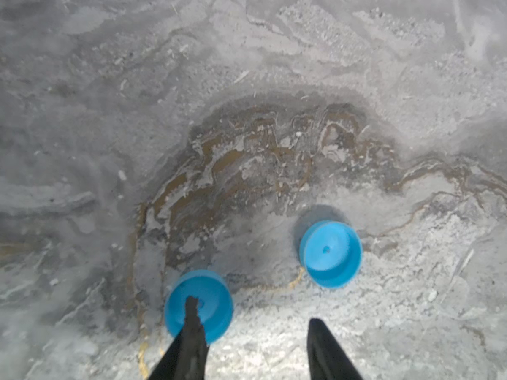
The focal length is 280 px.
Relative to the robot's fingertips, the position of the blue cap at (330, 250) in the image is higher.
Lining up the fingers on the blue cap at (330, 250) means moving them 0.03m to the right and 0.01m up.
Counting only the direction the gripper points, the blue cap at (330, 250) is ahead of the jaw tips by 0.03m.
